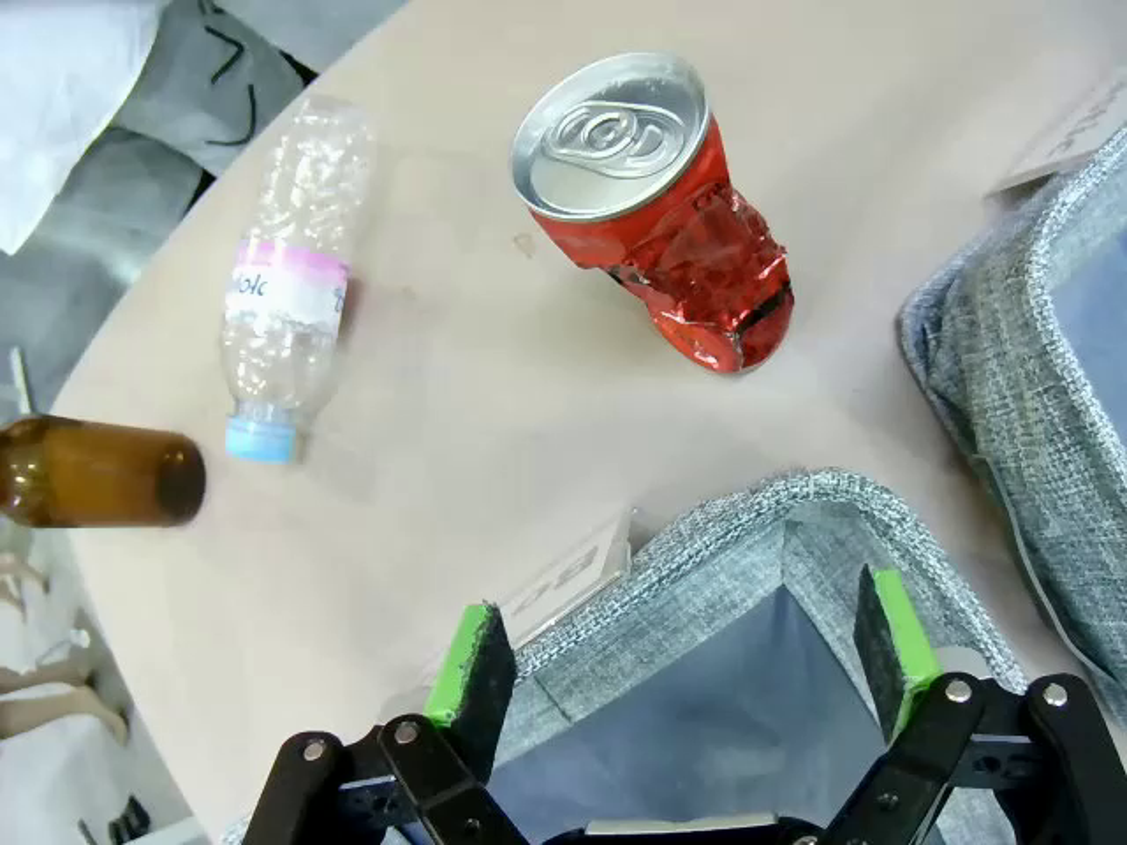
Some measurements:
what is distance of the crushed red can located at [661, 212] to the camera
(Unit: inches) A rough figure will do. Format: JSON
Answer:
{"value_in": 5}
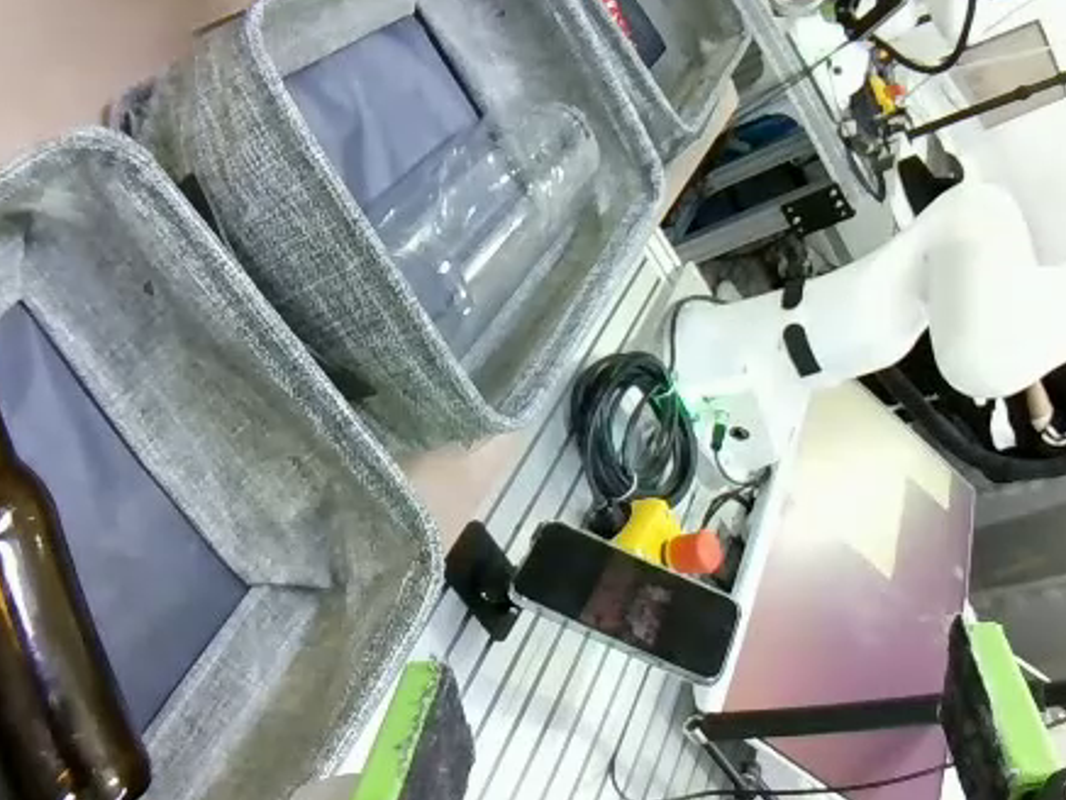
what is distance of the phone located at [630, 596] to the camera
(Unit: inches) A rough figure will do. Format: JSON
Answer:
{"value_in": 24}
